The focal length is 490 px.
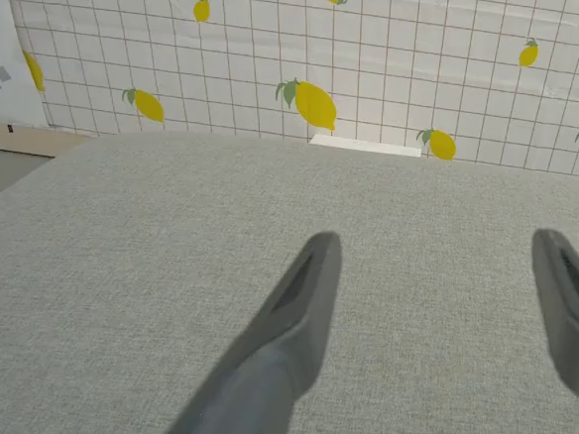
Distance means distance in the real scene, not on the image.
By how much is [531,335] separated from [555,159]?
0.77 meters

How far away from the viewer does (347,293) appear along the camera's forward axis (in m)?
0.27

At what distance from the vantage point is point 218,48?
0.96 metres

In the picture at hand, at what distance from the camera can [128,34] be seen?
100.3cm

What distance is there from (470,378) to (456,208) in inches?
6.20

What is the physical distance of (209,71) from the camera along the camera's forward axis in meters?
0.99

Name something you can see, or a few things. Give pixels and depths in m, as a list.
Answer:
- lemon-patterned panel (379, 2): 0.825 m

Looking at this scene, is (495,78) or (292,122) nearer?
(495,78)

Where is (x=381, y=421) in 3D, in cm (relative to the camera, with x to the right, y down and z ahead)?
(3.9, 8.9, 20.7)

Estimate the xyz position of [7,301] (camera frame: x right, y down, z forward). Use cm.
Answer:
(-14.6, 4.5, 29.7)

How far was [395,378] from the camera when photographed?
0.732 feet

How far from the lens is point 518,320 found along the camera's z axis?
0.24 metres

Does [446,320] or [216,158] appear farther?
[216,158]

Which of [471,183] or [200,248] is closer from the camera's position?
[200,248]

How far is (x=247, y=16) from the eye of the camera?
91.3cm

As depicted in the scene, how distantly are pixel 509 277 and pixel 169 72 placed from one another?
89.0cm

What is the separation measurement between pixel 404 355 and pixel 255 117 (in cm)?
84.2

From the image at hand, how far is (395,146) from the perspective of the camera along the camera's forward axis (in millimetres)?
956
